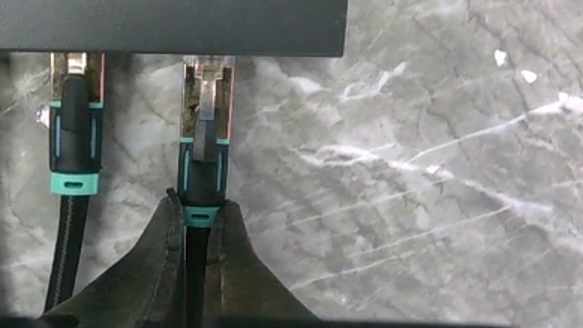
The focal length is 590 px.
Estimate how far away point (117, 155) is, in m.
0.15
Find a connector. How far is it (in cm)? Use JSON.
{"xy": [207, 75], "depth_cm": 13.2}
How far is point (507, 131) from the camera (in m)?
0.17
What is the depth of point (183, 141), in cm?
13.5
